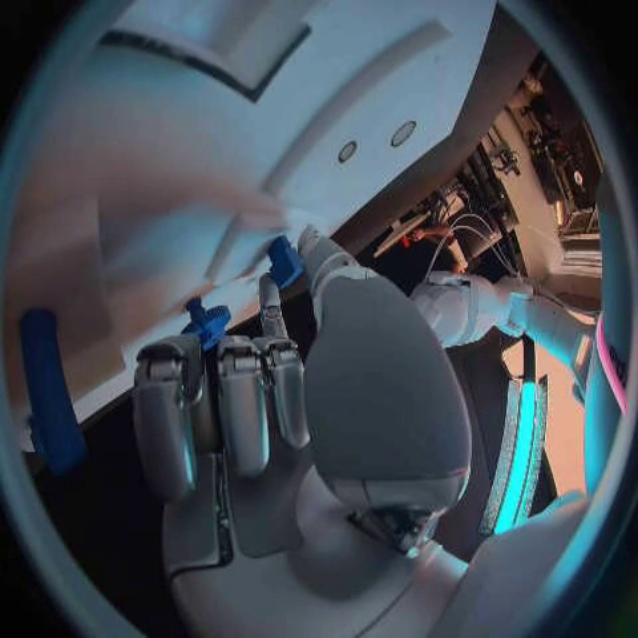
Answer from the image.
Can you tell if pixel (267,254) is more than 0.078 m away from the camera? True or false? True
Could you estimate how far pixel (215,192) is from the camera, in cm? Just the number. 6.3
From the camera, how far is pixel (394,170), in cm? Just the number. 14.9
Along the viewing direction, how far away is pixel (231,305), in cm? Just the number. 20.2
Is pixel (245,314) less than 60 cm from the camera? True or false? True
